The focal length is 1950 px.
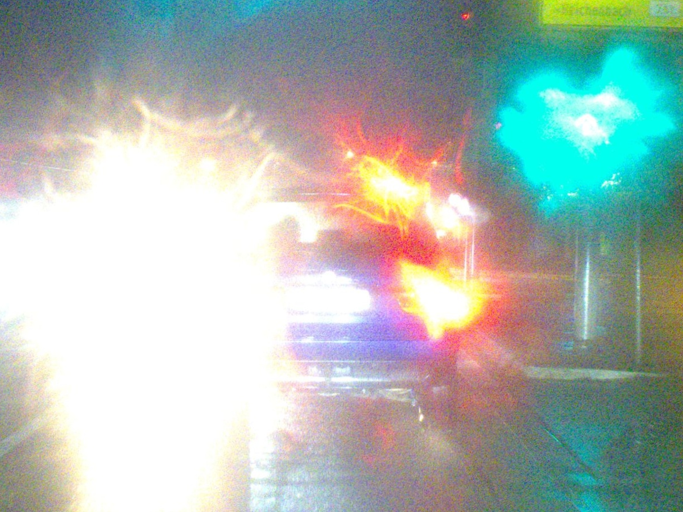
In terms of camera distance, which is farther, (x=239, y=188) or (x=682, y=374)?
(x=682, y=374)

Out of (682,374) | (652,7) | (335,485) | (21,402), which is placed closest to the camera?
(335,485)

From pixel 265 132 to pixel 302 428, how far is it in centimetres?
191

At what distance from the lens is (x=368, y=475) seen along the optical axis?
12349mm

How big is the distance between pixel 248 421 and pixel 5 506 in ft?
8.18

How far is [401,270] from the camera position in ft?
41.0

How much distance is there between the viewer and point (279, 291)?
12.5 meters

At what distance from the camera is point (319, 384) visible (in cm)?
1250

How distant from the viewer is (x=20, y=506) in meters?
10.1

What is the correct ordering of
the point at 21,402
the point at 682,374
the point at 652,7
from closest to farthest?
1. the point at 21,402
2. the point at 682,374
3. the point at 652,7

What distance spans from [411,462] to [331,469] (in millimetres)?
512

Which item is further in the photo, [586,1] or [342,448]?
[586,1]

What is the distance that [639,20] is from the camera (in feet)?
74.6

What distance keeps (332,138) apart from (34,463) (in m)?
2.75

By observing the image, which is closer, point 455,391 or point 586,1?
point 455,391

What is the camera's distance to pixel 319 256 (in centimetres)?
1246

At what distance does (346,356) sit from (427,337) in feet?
1.75

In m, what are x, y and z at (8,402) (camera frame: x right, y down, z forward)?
(-2.64, 1.16, 15.48)

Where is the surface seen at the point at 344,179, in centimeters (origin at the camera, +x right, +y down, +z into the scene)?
(2, -49, 1253)

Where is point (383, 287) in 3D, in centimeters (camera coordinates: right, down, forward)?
(27, 20, 1247)

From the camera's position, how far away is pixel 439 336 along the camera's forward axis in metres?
12.5

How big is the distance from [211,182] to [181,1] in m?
22.3

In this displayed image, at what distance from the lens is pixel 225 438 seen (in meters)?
12.6
